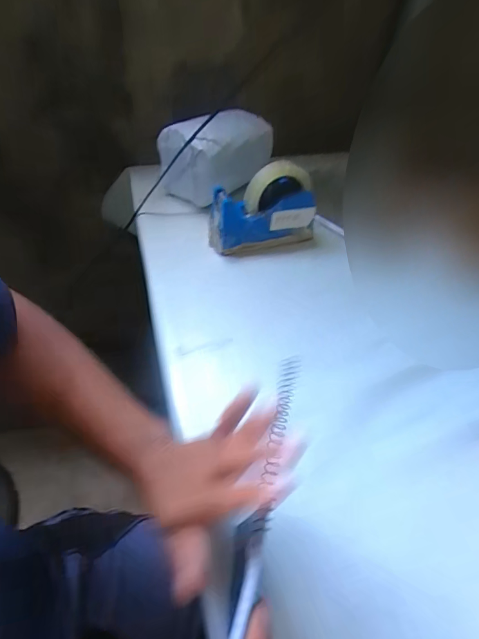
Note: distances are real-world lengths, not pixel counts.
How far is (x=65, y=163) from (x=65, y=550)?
789 millimetres

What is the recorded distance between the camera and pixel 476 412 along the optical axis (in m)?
0.42

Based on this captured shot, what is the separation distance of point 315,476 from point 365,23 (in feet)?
2.80

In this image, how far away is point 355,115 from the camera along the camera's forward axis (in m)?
1.03

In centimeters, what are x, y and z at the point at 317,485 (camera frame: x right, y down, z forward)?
(7.5, 16.0, 37.1)

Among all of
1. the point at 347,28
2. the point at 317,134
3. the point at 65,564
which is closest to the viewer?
the point at 65,564

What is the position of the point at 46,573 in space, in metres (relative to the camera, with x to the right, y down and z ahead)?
(-0.189, 0.249, 0.377)

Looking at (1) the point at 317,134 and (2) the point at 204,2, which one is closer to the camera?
(2) the point at 204,2

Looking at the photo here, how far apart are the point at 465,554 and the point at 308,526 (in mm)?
140

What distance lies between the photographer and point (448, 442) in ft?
1.34

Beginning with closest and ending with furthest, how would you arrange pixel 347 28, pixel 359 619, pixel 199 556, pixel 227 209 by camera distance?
pixel 199 556, pixel 359 619, pixel 227 209, pixel 347 28

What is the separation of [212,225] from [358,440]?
1.199 ft

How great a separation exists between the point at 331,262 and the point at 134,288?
23.84 inches

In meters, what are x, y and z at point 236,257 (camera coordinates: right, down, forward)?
(-0.004, -0.095, 0.596)

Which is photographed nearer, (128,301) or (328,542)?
(328,542)

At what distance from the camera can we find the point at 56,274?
109.3 centimetres

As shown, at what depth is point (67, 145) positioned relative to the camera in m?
0.82

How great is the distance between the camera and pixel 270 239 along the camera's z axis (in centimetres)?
60.1

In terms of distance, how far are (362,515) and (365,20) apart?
0.88m

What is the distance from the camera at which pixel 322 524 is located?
348 mm

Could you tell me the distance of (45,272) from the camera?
1.09 meters

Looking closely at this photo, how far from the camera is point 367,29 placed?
78.0 centimetres

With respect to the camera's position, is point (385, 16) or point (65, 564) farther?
point (385, 16)
